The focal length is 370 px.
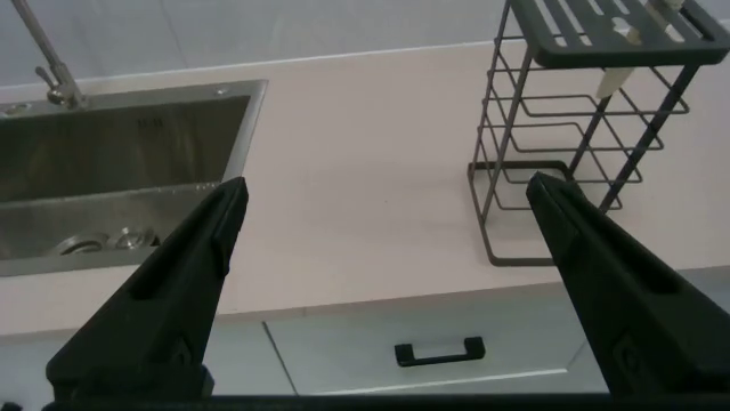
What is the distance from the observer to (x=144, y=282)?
0.272 feet

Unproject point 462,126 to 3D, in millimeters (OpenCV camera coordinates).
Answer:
(144, -122, 535)

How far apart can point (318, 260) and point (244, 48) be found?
545mm

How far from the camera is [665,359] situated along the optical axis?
0.070m

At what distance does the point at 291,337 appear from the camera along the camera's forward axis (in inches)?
15.11

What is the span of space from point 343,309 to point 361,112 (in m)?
0.341

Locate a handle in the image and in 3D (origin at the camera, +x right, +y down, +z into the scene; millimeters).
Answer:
(439, 352), at (92, 168, 442)

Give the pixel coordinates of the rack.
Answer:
(570, 148)

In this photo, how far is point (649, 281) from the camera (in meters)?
0.085

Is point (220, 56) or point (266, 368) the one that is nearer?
point (266, 368)

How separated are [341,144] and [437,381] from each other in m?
0.352

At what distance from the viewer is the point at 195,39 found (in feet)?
2.318

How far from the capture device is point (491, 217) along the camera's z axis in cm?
39.8

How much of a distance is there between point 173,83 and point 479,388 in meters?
0.740

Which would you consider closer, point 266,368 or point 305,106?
point 266,368

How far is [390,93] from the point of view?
621 mm

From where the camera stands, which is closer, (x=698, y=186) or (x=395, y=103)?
(x=698, y=186)

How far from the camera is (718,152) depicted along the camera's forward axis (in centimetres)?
46.1

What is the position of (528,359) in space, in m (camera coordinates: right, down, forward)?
(0.219, 0.195, 0.487)
